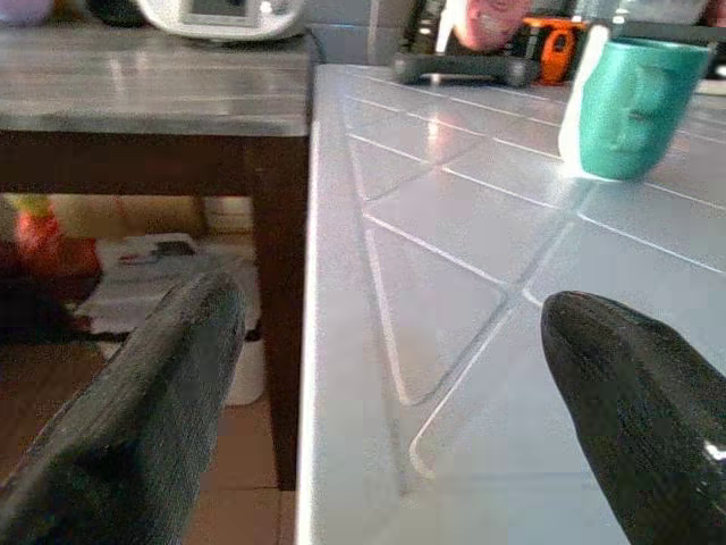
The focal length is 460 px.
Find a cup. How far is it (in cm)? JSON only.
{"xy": [633, 85], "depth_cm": 29.5}
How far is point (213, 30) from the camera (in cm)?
70.6
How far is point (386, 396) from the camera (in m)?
0.150
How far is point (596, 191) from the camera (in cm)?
31.8
